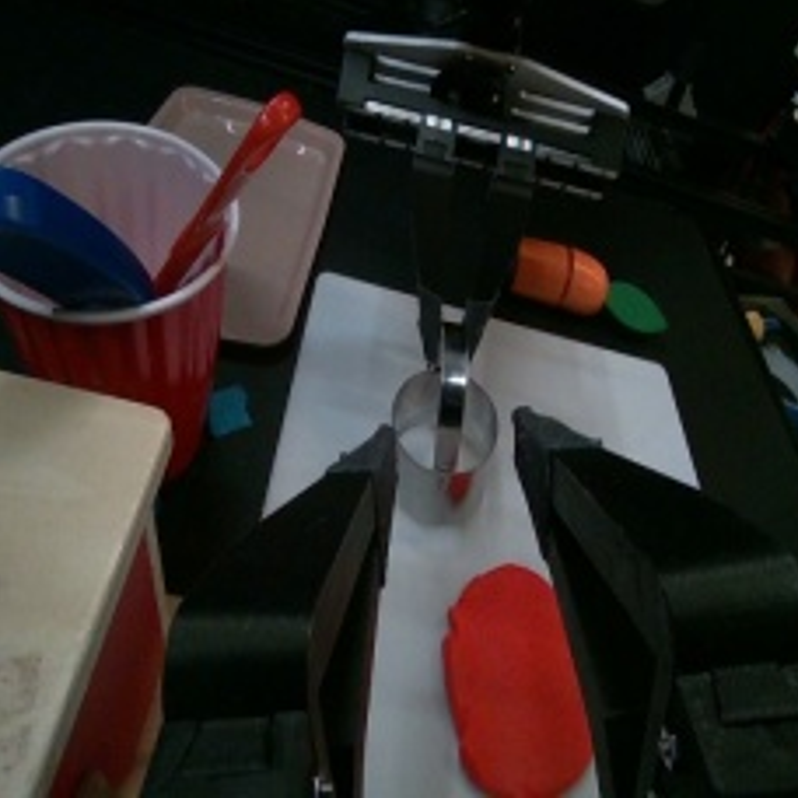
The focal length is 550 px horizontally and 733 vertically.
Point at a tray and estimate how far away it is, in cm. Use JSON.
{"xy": [257, 201], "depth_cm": 40.5}
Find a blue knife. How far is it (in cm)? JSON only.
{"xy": [47, 236], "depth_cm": 14.2}
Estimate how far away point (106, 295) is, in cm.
18.0
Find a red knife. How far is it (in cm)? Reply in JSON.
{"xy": [236, 169], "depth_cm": 16.5}
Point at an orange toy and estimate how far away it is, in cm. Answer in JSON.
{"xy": [558, 271], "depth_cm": 40.2}
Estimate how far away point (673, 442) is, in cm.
37.3
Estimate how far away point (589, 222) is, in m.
0.51
